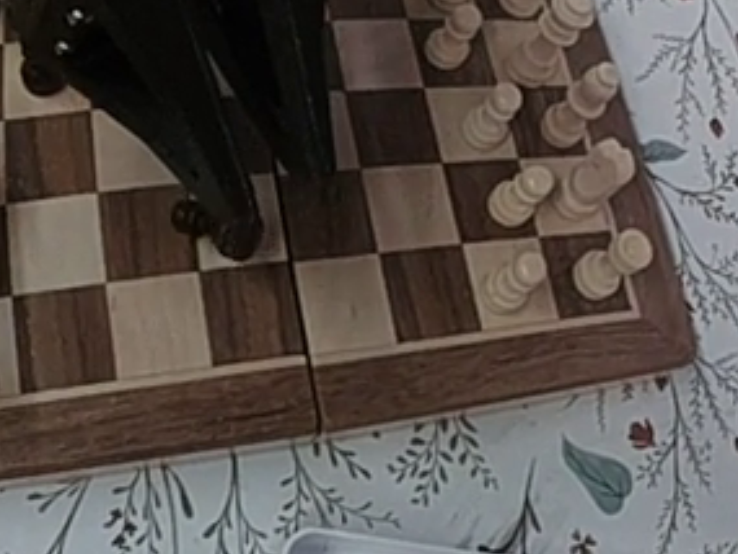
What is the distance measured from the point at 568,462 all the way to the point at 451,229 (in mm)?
94

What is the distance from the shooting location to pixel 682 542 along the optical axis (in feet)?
1.007

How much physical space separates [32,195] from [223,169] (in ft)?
0.322

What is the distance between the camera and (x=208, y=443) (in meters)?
0.256

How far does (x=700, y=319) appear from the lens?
1.118 feet

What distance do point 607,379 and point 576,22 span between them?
0.405 ft

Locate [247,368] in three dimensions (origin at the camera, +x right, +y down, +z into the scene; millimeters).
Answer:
(-37, 28, 265)

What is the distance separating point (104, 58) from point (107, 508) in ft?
0.453

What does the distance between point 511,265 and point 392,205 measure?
4.5 cm

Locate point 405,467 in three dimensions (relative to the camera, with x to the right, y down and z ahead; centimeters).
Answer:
(1.2, 6.4, 29.2)

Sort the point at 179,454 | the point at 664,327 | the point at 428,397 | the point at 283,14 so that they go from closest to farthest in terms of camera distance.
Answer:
1. the point at 283,14
2. the point at 179,454
3. the point at 428,397
4. the point at 664,327

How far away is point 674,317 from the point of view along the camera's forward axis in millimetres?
310

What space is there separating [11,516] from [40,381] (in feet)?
0.154

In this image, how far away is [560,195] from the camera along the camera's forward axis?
308 mm

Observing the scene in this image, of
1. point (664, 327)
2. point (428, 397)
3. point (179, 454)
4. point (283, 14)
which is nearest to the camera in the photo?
point (283, 14)

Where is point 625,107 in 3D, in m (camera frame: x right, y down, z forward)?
(0.100, -0.068, 0.336)

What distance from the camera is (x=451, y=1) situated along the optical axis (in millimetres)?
324

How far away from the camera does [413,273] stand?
0.288m

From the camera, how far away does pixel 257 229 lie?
26.2 centimetres

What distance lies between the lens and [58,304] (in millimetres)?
258

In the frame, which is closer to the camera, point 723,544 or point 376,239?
point 376,239

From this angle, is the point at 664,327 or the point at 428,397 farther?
the point at 664,327

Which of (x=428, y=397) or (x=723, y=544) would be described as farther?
(x=723, y=544)
